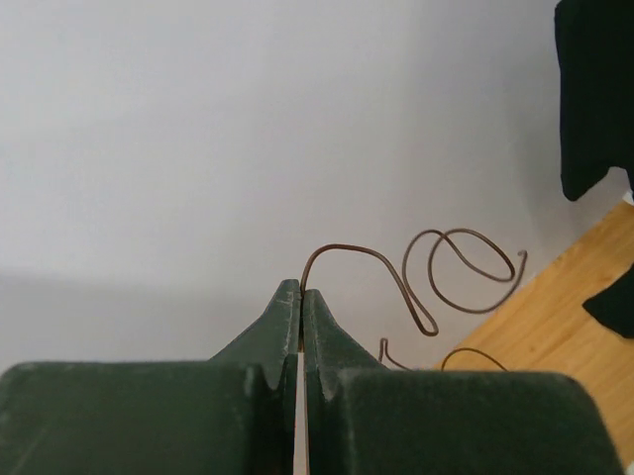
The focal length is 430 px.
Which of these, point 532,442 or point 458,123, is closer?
point 532,442

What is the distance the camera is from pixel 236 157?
0.521 meters

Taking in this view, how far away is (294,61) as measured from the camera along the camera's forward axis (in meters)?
0.494

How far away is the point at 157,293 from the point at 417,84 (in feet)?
1.424

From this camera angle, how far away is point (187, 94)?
0.478 metres

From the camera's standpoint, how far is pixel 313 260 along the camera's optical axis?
606 millimetres

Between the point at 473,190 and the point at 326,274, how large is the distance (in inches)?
9.70

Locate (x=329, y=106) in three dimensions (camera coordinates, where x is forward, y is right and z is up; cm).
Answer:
(52.6, 1.5, 16.1)

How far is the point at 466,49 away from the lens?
1.781 feet

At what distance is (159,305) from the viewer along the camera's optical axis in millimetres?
573

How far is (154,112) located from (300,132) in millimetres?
172

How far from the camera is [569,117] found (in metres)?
0.475

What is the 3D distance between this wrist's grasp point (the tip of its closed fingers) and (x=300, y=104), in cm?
40.9

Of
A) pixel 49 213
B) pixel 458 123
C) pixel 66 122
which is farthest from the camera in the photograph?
pixel 458 123

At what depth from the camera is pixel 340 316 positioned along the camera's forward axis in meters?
0.658

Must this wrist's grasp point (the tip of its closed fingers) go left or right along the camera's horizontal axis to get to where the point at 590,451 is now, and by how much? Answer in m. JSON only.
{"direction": "right", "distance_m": 0.025}

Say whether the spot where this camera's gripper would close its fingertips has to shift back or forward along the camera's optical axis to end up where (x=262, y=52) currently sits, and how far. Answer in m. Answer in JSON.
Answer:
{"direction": "forward", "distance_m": 0.332}

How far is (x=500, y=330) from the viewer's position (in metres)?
0.709

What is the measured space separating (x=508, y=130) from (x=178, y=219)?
466mm

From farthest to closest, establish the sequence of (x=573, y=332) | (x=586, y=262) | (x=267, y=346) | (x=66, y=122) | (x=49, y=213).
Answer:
(x=586, y=262) → (x=573, y=332) → (x=49, y=213) → (x=66, y=122) → (x=267, y=346)

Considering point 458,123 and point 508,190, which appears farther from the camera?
point 508,190

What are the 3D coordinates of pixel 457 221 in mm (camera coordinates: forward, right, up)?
(643, 208, 24)

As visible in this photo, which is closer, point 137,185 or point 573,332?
point 137,185

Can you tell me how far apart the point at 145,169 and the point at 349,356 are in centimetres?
47.3

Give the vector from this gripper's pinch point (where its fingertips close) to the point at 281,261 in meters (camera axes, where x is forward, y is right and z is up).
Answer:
(0.445, -0.044, -0.014)

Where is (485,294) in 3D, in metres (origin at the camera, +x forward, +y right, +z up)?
(0.717, 0.280, -0.095)

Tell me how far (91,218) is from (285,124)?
26.0 centimetres
